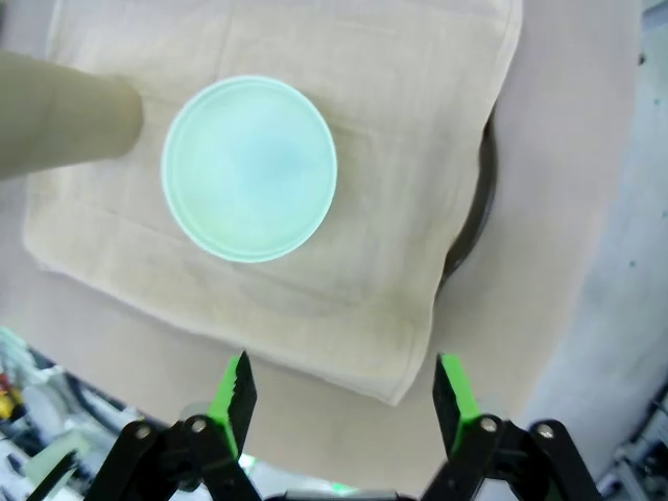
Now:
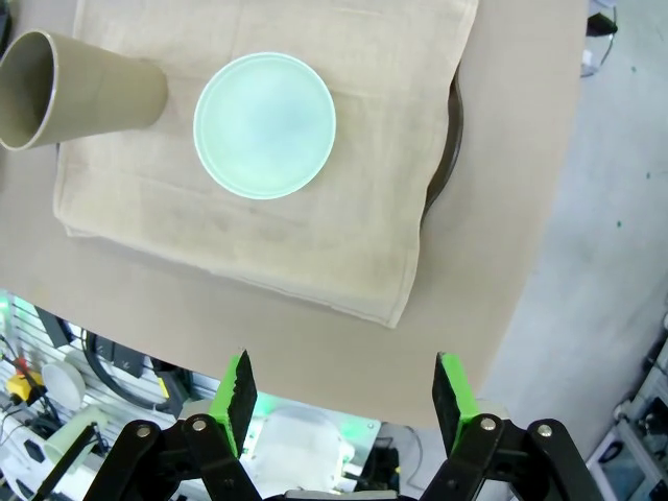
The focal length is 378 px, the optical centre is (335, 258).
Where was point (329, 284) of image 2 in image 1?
[321, 358]
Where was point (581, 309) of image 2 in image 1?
[590, 350]
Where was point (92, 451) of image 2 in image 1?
[73, 476]
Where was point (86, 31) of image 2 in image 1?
[62, 41]
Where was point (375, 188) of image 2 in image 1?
[382, 250]
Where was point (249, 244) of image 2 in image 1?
[231, 305]
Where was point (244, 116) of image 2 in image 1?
[227, 154]
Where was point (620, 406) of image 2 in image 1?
[621, 447]
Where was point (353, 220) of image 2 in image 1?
[353, 286]
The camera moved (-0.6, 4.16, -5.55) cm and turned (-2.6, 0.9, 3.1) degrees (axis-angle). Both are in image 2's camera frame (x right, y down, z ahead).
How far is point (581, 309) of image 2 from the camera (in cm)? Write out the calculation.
In image 1: (590, 350)
Lens distortion: too large to triangulate
Depth ≈ 127.6 cm
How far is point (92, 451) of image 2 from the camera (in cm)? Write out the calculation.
In image 1: (73, 476)
Lens distortion: too large to triangulate
Depth ≈ 65.9 cm
